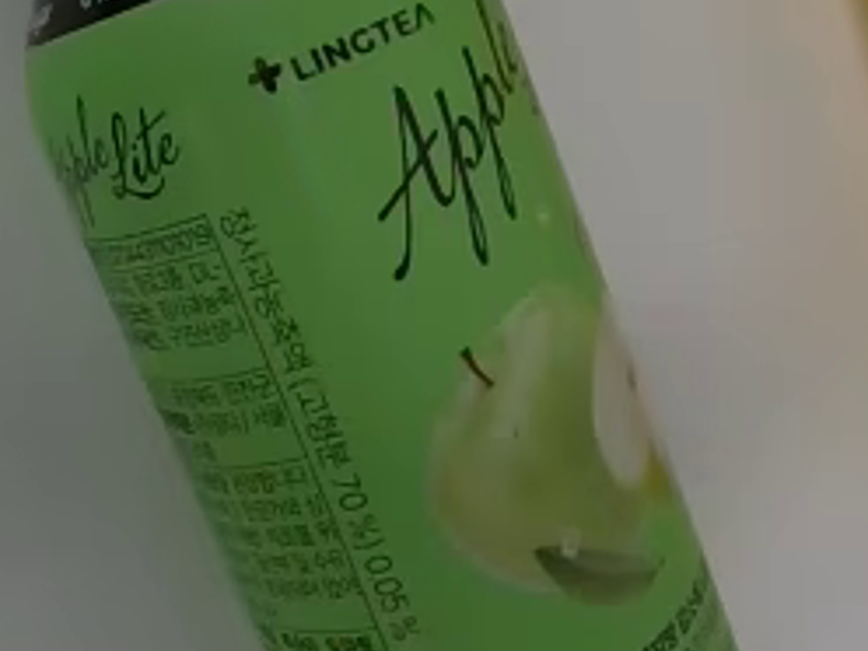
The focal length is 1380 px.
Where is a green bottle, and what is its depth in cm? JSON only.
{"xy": [327, 194], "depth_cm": 15.5}
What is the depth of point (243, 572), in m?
0.179
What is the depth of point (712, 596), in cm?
19.0
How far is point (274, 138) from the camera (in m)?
0.154
